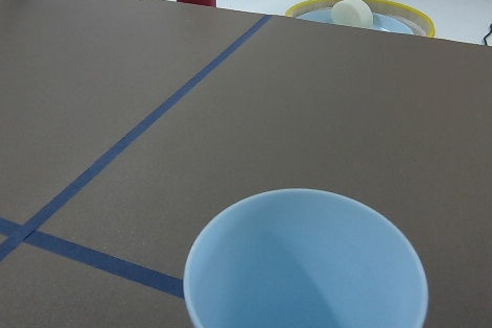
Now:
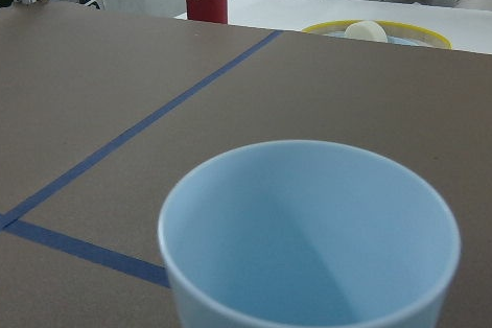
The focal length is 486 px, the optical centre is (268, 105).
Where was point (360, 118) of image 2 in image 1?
[347, 117]
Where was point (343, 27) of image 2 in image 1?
[329, 4]
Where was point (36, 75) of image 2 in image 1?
[33, 70]
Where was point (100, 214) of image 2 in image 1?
[111, 224]
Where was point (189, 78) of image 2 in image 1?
[183, 73]
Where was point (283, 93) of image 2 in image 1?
[274, 89]
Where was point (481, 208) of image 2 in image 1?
[453, 213]
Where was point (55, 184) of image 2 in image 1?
[66, 192]
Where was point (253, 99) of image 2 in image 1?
[245, 97]
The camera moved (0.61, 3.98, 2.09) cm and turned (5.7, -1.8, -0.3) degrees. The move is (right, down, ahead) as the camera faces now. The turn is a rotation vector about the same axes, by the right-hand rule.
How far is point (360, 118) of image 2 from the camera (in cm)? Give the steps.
Match in image 1: (347, 117)
Lens distortion: small
Without the rotation = (347, 117) rotated by (-5.7, 1.8, 0.3) degrees = (363, 166)
Shift in y = 166 - 118 = 48 px
Pixels from centre = 166 - 105 = 61 px
Depth = (focal length * move down - pixels from centre * move ahead) / shift = (486 * 3.98 - 61 * 2.09) / 48 = (1934.28 - 127.49) / 48 = 1806.79 / 48 = 37.6 cm
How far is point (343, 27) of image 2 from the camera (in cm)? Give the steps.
Match in image 1: (329, 4)
Lens distortion: small
Without the rotation = (329, 4) rotated by (-5.7, 1.8, 0.3) degrees = (344, 54)
Shift in y = 54 - 27 = 27 px
Pixels from centre = 54 - 105 = -51 px
Depth = (focal length * move down - pixels from centre * move ahead) / shift = (486 * 3.98 - (-51) * 2.09) / 27 = (1934.28 - (-106.59)) / 27 = 2040.87 / 27 = 75.6 cm
